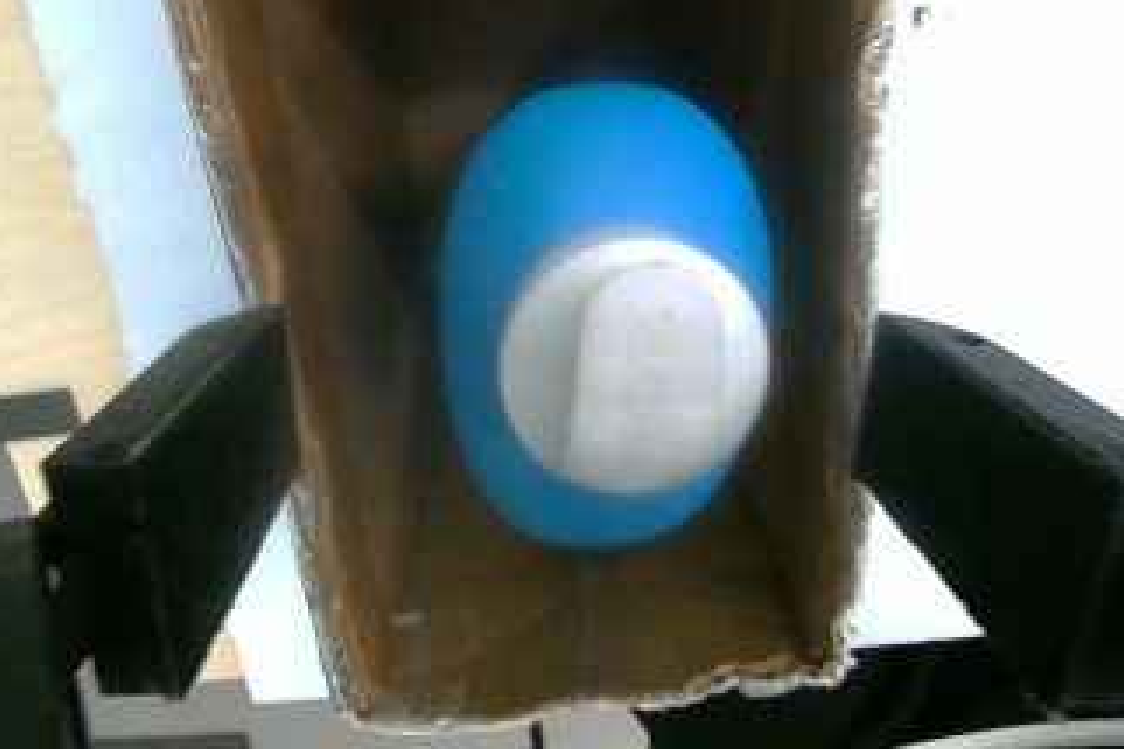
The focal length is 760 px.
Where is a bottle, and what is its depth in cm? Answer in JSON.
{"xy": [607, 264], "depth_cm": 8.3}
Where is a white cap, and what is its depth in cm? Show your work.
Pixel: (639, 337)
Opposite edges: (502, 365), (768, 365)
Apparent size = 768 - 502 = 266 px
Real size: about 3.1 cm
Depth = focal length * real size / apparent size = 760 * 3.1 / 266 = 8.9 cm
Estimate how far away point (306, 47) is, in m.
0.16
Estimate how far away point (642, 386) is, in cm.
8.5
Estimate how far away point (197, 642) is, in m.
0.08
